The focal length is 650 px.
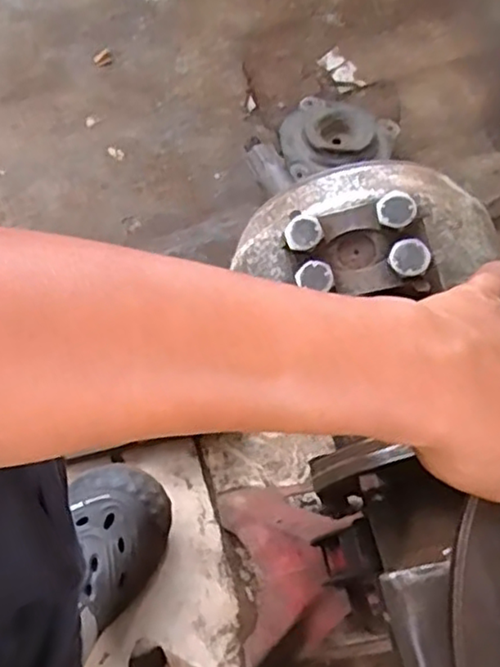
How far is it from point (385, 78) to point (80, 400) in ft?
2.556

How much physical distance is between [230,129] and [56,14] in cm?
28.6

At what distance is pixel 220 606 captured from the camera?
2.046 feet

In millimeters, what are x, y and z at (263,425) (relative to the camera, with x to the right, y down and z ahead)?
(4, 32, 228)

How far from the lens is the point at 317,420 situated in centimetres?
23.0

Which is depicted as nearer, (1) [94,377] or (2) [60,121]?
(1) [94,377]

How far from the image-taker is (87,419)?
0.203 m

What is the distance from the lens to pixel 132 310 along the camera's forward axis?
0.652ft

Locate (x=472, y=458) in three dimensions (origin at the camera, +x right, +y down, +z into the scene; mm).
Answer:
(84, 49, 261)

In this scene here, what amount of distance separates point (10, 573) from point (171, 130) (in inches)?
25.08

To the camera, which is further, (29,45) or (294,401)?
(29,45)

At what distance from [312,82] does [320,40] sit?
0.198ft

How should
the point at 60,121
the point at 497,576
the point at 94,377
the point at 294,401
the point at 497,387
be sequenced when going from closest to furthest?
1. the point at 94,377
2. the point at 294,401
3. the point at 497,387
4. the point at 497,576
5. the point at 60,121

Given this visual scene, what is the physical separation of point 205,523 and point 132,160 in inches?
16.98

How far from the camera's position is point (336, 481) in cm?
36.3

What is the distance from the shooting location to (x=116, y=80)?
0.815 metres

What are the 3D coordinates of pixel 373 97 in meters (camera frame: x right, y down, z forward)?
(0.153, -0.300, 0.850)

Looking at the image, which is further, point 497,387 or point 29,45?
point 29,45

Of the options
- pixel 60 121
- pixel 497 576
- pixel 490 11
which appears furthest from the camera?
pixel 490 11

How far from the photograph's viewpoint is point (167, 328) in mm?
202

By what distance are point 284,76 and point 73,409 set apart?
29.24 inches

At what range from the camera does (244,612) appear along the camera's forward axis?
2.055 feet

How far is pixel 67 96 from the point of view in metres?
0.802
